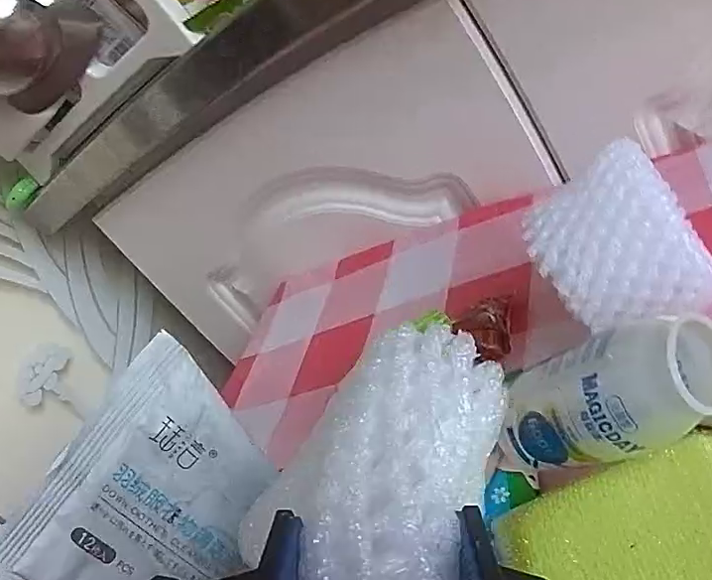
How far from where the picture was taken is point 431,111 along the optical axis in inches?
14.78

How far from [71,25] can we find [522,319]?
364mm

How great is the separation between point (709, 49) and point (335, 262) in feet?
1.035

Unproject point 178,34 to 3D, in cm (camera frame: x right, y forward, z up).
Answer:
(-12.0, 37.6, 17.6)

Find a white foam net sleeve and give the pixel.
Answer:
(398, 481)

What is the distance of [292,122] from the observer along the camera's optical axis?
413 millimetres

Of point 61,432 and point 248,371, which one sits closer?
point 248,371

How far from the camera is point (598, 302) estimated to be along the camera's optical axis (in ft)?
0.744

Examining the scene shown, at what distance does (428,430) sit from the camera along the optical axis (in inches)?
5.58

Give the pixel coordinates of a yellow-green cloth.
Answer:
(665, 560)

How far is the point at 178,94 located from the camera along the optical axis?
395 mm

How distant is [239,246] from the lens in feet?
1.680

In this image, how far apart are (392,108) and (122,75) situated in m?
0.202

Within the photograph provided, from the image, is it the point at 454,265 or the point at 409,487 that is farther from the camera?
the point at 454,265

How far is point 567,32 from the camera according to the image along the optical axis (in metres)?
0.311

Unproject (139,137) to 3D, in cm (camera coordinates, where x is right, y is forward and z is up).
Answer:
(-16.4, 43.3, 11.9)

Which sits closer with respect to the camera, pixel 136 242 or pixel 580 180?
pixel 580 180

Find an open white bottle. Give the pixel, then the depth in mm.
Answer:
(616, 396), 157 mm

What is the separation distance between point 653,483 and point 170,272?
1.598ft

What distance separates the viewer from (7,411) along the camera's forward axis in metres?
0.516
